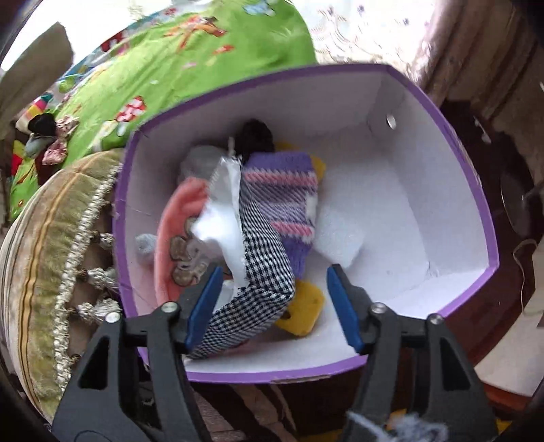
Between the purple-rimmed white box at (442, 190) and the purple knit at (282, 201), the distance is 177 millimeters.
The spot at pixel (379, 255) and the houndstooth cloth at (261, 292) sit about 164 millimeters from each other.
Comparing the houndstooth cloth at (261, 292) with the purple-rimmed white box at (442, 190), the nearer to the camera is the houndstooth cloth.
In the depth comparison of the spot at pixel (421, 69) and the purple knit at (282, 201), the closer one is the purple knit at (282, 201).
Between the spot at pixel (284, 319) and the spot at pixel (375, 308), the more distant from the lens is the spot at pixel (284, 319).
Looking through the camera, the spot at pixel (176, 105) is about 183 millimeters away.
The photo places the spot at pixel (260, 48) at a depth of 208 millimeters.
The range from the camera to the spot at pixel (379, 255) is 223 millimeters.
